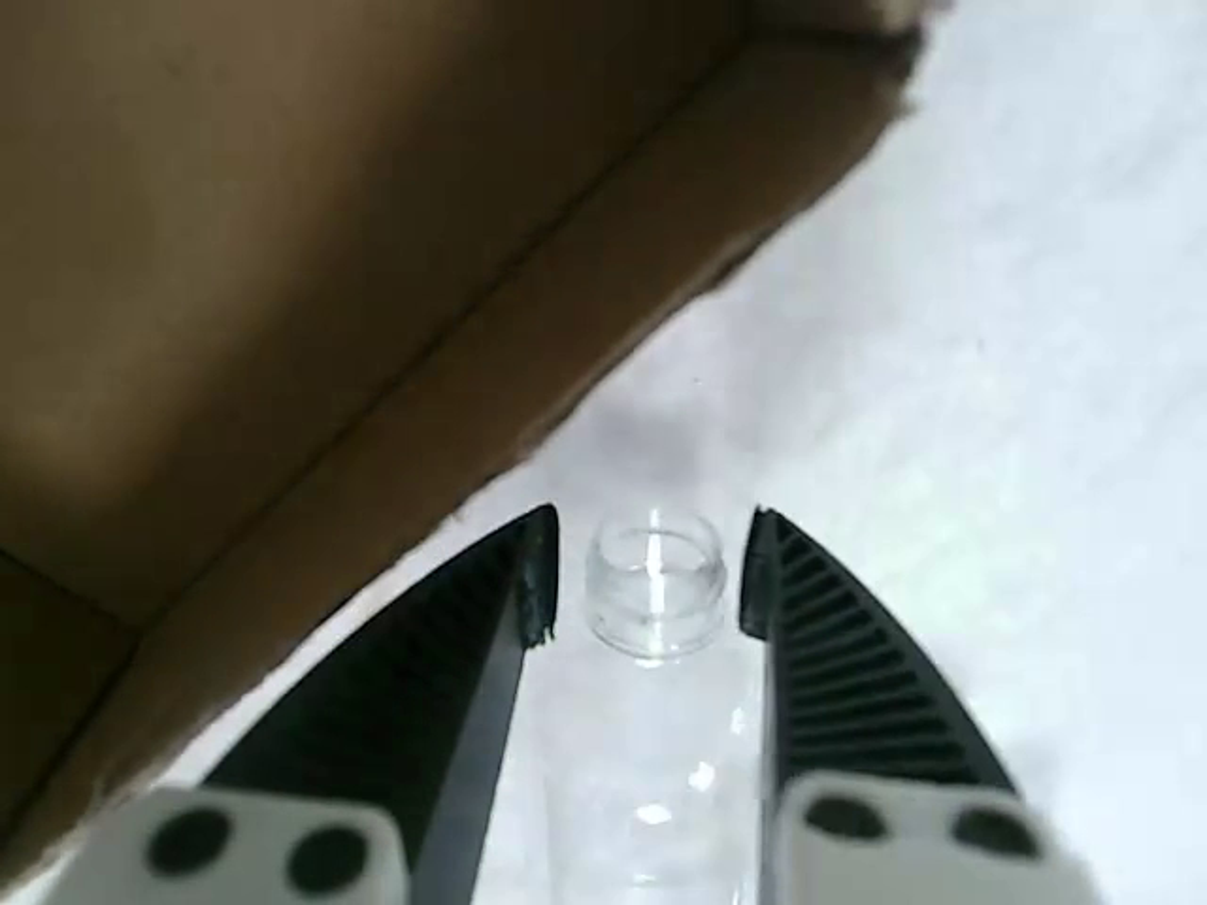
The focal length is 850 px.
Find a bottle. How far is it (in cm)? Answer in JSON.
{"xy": [647, 730], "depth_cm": 15.2}
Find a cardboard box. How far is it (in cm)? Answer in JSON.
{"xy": [329, 249], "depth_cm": 11.6}
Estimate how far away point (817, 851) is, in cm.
7.3
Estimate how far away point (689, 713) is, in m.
0.15
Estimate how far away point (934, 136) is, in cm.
10.9
